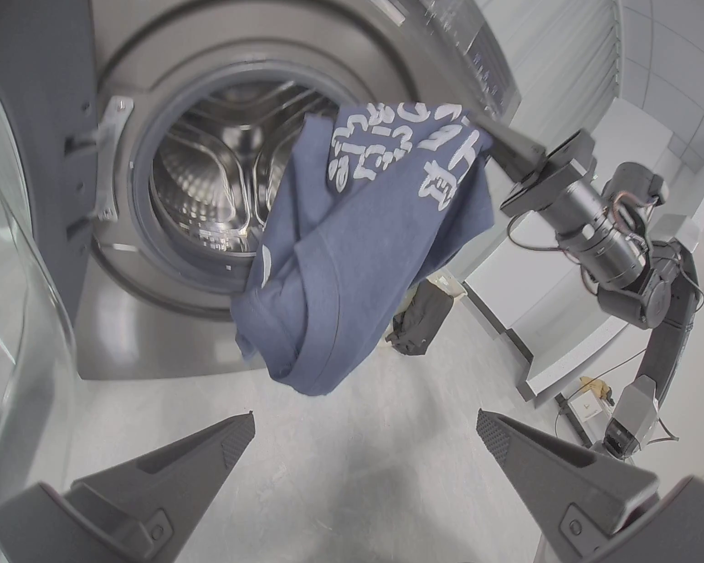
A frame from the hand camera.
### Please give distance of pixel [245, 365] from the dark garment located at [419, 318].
I'd say 55.5 cm.

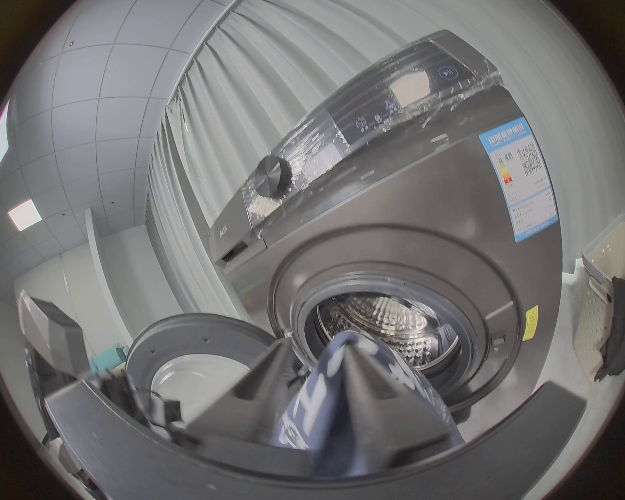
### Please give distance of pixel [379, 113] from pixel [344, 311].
I'd say 62.3 cm.

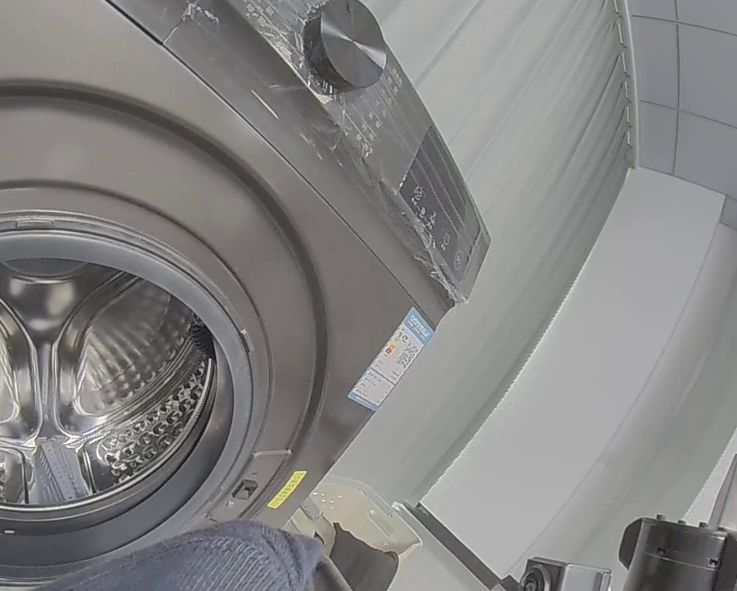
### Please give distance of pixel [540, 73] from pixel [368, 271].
I'd say 158.4 cm.

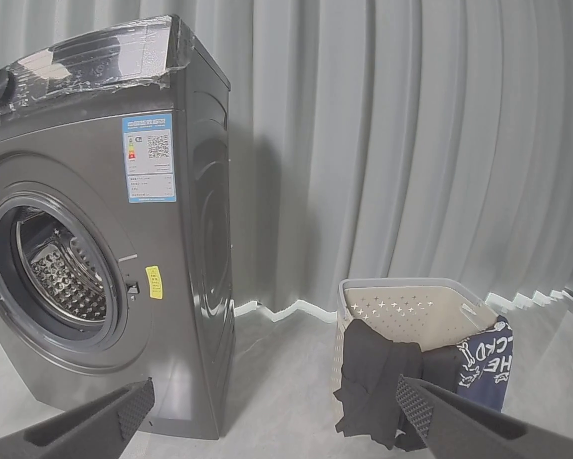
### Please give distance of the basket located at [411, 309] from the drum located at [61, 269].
I'd say 104.3 cm.

